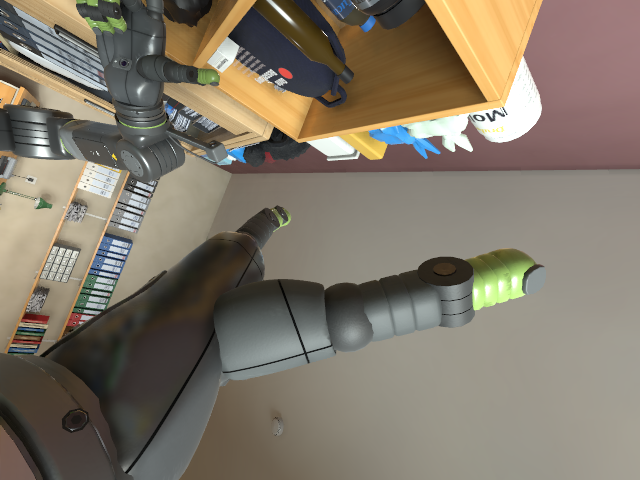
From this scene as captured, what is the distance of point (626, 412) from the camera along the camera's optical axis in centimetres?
85.8

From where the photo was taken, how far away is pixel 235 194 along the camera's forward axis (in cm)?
407.6

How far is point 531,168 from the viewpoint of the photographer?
1250 mm

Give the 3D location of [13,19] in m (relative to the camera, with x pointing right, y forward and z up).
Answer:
(-0.842, 0.775, 0.606)

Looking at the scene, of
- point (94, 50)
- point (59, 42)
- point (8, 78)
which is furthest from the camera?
point (8, 78)

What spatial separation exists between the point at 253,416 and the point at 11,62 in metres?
2.419

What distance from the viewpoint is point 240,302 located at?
8.8cm

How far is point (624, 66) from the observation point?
68.2 cm

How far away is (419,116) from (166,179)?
424.4 cm

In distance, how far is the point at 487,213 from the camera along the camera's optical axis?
134.9 cm

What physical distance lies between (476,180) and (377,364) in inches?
43.28

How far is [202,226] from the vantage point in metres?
4.383

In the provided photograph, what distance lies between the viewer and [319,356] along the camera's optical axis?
0.287ft

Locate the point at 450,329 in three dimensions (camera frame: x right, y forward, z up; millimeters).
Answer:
(606, 1310, -416)

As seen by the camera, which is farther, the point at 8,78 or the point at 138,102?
the point at 8,78

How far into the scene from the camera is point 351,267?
1905 millimetres

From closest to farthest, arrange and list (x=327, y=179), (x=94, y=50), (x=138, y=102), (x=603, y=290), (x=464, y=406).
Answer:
(x=138, y=102), (x=94, y=50), (x=603, y=290), (x=464, y=406), (x=327, y=179)

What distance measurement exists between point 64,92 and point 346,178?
168.0 centimetres

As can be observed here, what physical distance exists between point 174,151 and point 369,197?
65.45 inches

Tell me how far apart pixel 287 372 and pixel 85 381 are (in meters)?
2.211

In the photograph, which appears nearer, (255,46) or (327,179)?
(255,46)

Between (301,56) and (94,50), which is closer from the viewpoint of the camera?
(301,56)

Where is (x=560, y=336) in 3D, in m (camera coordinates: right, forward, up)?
(0.871, 1.022, -0.350)
